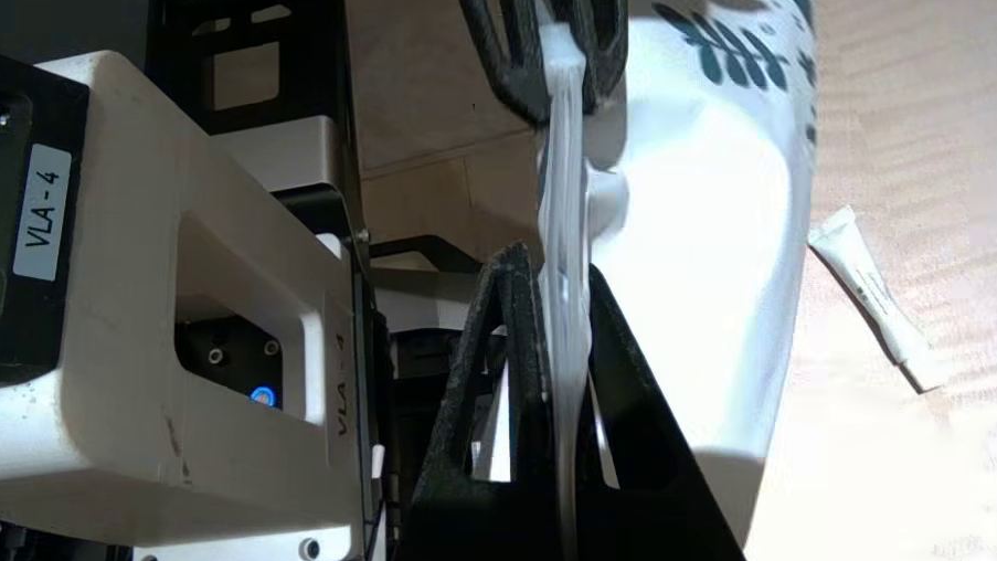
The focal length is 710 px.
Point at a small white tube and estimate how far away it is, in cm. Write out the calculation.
Pixel: (835, 237)
Edge pixels: (827, 221), (924, 391)
Apparent span = sqrt((924 - 827)**2 + (391 - 221)**2) = 196 px
True span ~ 7.1 cm
Distance = focal length * true span / apparent span = 710 * 7.1 / 196 = 25.7 cm
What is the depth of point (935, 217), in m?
0.28
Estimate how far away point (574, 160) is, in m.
0.11
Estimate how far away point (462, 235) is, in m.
1.18
